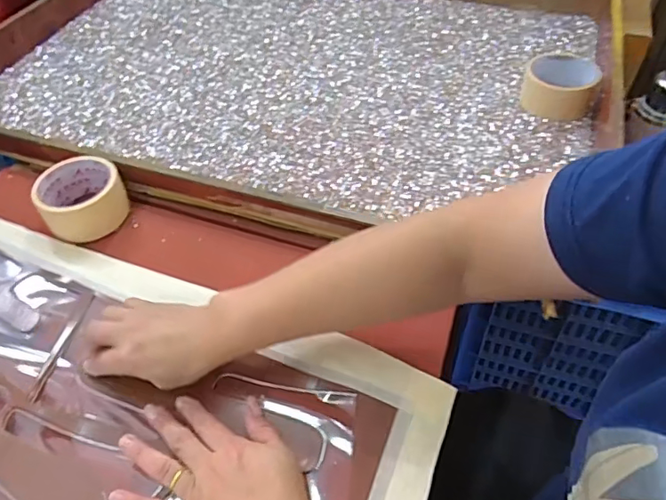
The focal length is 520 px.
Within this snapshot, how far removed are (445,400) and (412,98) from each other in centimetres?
42.4

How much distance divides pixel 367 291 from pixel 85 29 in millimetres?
797

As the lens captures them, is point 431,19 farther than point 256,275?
Yes

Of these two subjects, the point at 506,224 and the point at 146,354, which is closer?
the point at 506,224

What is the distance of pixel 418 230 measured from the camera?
381 mm

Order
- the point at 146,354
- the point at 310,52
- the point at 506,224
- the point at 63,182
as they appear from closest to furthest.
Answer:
the point at 506,224, the point at 146,354, the point at 63,182, the point at 310,52

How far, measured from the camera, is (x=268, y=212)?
56.8 cm

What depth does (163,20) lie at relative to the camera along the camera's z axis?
2.899 feet

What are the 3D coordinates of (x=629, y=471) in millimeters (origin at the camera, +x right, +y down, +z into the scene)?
(139, 103, 258)

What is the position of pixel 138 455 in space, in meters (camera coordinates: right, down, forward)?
(-0.148, 0.155, 0.400)

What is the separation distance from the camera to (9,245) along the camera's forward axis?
0.555m

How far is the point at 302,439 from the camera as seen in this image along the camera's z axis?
426 millimetres

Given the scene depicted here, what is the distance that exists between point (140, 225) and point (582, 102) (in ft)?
1.854

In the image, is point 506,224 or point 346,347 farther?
point 346,347

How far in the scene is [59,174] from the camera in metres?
0.583

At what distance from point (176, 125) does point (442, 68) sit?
393 mm

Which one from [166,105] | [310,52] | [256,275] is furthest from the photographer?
[310,52]

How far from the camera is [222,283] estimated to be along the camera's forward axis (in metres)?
0.529

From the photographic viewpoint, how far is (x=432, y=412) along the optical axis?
0.443 metres

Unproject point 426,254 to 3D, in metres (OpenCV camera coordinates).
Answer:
(0.066, 0.002, 0.376)

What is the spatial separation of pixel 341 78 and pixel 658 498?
63.7 centimetres

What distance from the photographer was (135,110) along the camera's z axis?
725 mm

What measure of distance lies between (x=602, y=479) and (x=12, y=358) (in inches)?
18.52
